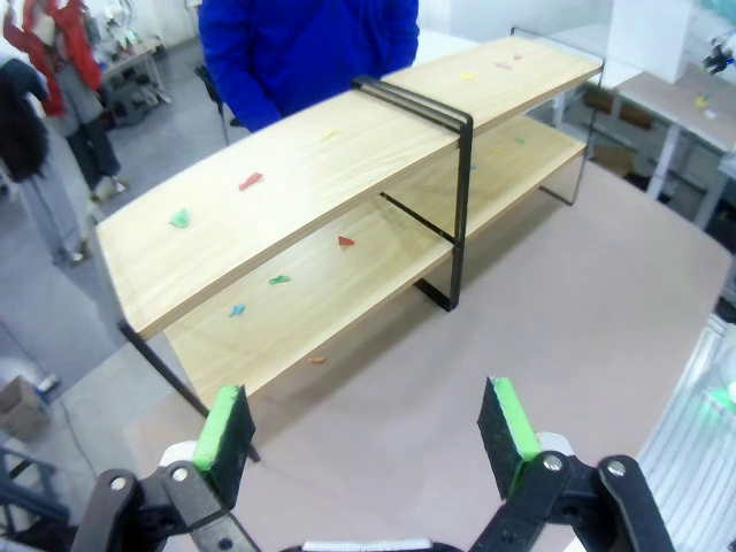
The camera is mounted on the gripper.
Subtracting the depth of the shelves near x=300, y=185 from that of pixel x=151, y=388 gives 45.0 inches.
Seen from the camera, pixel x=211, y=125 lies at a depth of 116.9 inches.
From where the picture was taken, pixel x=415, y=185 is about 26.9 inches away.
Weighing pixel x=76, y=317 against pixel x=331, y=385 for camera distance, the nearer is pixel x=331, y=385.
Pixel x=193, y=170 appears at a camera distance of 18.2 inches.
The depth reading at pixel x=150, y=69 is 129.6 inches.
